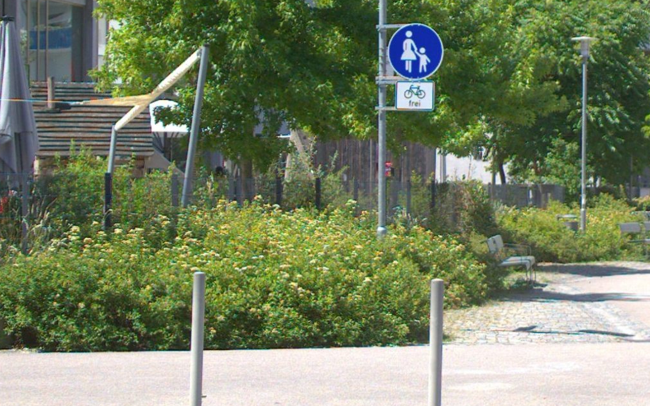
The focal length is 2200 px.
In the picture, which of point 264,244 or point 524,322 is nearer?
point 264,244

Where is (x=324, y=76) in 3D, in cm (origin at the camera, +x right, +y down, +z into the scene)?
(-1, -175, 3056)

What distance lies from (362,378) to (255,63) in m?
13.3

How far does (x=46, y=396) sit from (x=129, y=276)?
504 cm

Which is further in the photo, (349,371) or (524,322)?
(524,322)

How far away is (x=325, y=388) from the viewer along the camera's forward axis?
15.6 meters

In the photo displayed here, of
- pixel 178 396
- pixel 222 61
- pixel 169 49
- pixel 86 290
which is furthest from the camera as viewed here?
pixel 169 49

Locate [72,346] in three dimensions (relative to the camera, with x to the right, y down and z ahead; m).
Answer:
(-2.25, 1.27, 19.62)

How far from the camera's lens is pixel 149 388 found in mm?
15358

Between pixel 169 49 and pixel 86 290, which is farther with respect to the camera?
pixel 169 49

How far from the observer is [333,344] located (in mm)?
20793

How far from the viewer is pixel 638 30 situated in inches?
2588

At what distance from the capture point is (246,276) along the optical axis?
20601 mm

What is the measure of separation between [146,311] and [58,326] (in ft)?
2.67

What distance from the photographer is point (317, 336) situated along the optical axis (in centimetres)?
2067

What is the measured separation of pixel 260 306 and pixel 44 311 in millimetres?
2129

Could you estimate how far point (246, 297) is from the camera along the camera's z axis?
66.9 feet

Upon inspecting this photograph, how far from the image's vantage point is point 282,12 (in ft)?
99.1

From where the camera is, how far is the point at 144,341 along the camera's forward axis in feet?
65.3

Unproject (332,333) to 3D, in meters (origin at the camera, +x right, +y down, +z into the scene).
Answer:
(0.07, 1.22, 20.72)

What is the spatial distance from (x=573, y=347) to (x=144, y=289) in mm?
4076

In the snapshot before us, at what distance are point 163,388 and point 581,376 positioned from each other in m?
3.46

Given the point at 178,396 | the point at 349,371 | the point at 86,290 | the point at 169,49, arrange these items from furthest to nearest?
1. the point at 169,49
2. the point at 86,290
3. the point at 349,371
4. the point at 178,396
